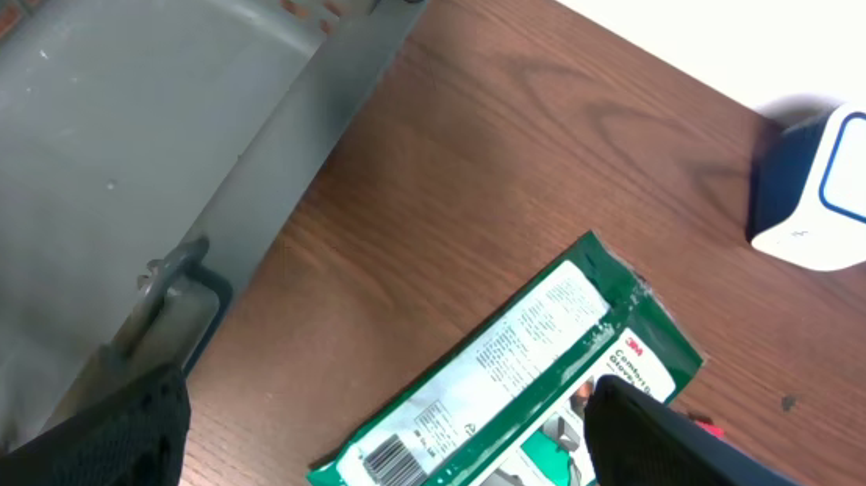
The end effector points straight at the green packet at (475, 439) after shifting 0.07 m right and 0.22 m down.
The axial distance from the jaws to the green packet at (475, 439) is 0.18 m.
